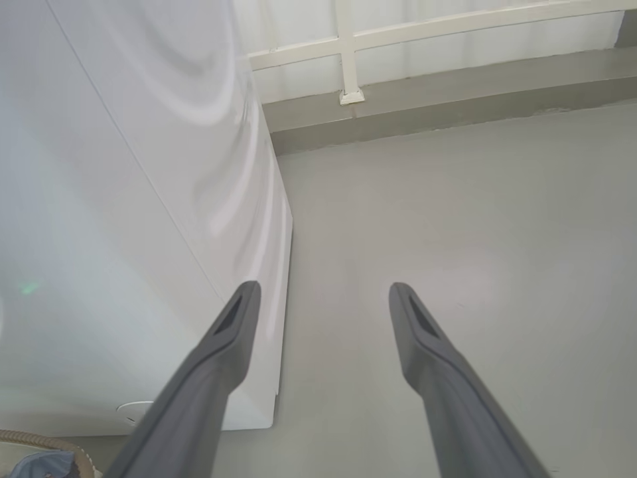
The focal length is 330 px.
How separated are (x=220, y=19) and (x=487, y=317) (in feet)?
1.718

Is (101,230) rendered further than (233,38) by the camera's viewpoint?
No

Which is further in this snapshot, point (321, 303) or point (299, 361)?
point (321, 303)

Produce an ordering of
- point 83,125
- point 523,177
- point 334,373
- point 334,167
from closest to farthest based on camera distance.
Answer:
1. point 83,125
2. point 334,373
3. point 523,177
4. point 334,167

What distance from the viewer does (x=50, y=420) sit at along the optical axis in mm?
363

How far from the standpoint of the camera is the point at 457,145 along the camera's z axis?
82.6cm

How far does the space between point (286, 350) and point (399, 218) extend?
35.0cm

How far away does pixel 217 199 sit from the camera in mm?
300

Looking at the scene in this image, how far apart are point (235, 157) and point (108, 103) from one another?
198mm

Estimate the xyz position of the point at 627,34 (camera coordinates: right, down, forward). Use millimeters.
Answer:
(875, -579, 878)

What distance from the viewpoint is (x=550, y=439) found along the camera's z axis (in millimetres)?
347

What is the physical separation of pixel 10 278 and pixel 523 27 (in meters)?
1.207

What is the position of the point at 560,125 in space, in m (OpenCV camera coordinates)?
(0.614, -0.289, 0.817)

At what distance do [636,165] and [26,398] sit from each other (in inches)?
41.73

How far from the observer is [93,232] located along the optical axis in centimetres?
16.6

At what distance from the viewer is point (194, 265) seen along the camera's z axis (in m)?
0.242

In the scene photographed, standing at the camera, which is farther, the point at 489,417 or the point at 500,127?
the point at 500,127

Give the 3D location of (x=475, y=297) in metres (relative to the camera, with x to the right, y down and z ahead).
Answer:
(0.240, 0.090, 0.501)

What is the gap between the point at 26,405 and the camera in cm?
33.2

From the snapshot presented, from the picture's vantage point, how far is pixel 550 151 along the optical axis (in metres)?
0.742

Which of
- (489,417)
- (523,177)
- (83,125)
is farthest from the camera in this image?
(523,177)

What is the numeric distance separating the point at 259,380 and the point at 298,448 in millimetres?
107

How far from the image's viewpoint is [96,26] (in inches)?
6.48
